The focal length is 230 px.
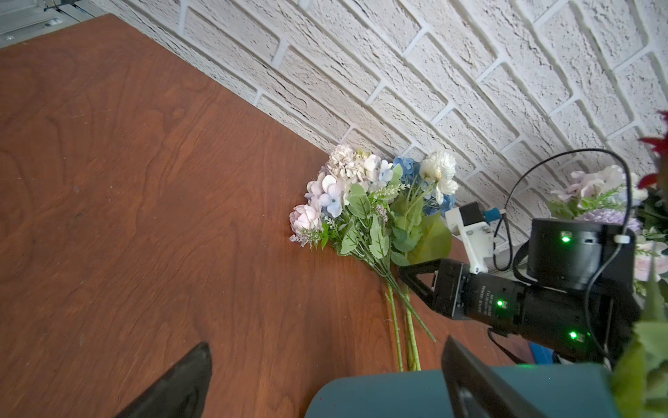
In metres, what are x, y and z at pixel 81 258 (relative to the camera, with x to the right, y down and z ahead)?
(-0.200, 0.032, 0.190)

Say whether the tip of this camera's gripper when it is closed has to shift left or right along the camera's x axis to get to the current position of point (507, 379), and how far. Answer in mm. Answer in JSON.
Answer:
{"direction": "right", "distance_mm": 95}

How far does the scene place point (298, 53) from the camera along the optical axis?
0.39 m

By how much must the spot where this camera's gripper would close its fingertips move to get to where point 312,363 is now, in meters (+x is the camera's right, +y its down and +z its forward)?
(-0.017, 0.097, 0.156)

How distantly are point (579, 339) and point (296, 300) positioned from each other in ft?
0.94

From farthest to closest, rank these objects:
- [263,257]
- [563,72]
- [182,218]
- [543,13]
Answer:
[563,72] → [543,13] → [263,257] → [182,218]

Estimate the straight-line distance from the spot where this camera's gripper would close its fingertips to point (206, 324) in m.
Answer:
0.17

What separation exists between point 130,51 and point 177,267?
0.31 meters

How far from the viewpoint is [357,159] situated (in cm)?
34.8

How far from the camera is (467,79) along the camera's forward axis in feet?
1.35

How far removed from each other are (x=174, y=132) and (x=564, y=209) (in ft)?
1.97

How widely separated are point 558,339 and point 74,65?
59.8cm

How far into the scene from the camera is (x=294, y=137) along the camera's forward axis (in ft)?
1.48

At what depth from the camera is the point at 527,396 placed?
4.42 inches

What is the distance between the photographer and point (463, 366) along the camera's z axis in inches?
3.11

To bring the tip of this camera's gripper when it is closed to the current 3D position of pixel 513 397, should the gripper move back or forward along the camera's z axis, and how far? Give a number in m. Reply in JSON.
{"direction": "back", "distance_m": 0.031}

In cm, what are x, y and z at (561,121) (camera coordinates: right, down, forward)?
(45.4, -17.2, 45.5)

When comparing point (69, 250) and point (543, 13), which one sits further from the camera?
point (543, 13)

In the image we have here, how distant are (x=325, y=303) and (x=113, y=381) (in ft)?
0.66

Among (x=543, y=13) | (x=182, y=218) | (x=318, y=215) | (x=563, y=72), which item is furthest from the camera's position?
(x=563, y=72)

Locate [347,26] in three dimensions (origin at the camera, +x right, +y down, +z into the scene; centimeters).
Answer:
(2.9, -27.7, 36.7)

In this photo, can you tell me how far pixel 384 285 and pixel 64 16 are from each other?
0.58 meters

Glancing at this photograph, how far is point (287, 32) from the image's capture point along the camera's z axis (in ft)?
1.23

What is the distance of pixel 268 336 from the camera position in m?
0.24

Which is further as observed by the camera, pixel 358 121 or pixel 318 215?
pixel 358 121

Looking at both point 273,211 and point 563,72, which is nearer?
point 273,211

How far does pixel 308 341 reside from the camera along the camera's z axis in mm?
261
